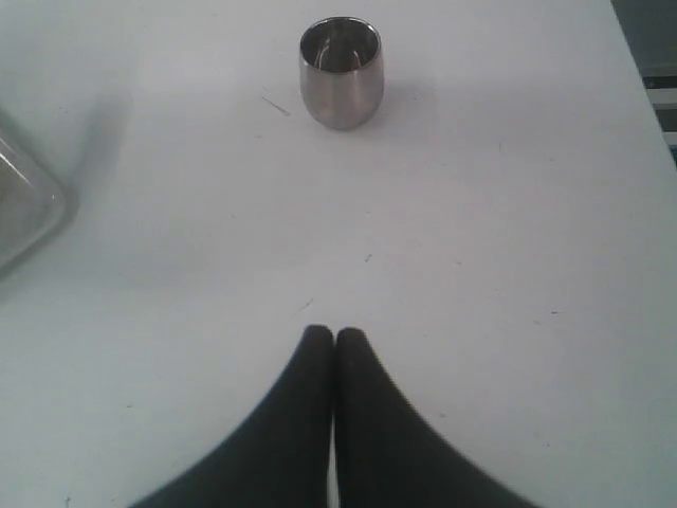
Prompt: What's the range from the camera to the surface at 445,217?
Response: It's roughly 16.7 in from the lens.

Prompt: Tell me if the surface at 178,261 is beyond 40 in from the camera.
Response: no

Prompt: How far does the surface at 474,163 lie from the point of view of this shot?
Response: The depth is 17.6 in.

Prompt: Depth to the surface at 391,280, please.
Response: 15.8 in.

Prompt: If I drew a straight line from the surface at 111,271 to the surface at 474,163, how long would it be?
Response: 12.4 in or so.

